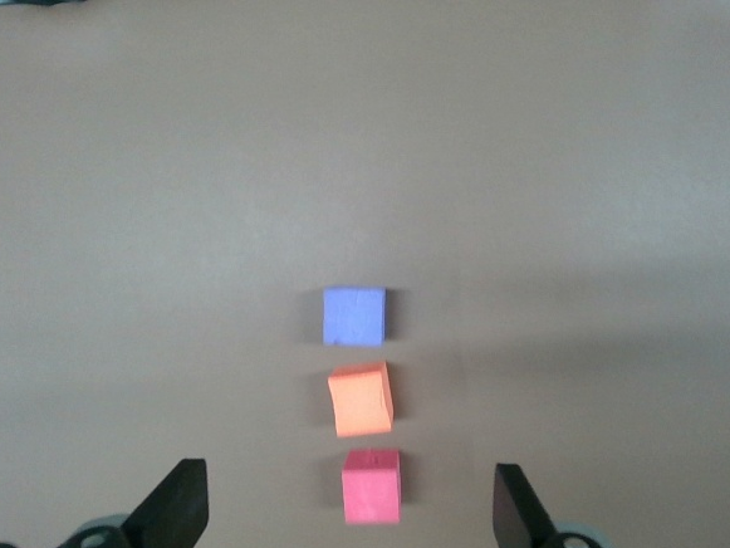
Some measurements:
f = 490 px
Operator: Along the gripper's pointing direction, how far is the fingertip plane from the pinkish-red cube @ [371, 484]? [centimetres]
Robot: 34.8
Operator: how far forward along the approach axis is the orange block relative to the finger tips
[centimetres]
Robot: 34.8
Operator: Fingertips: closer than 52 centimeters to the purple-blue cube @ [353, 317]?
Robot: Yes.
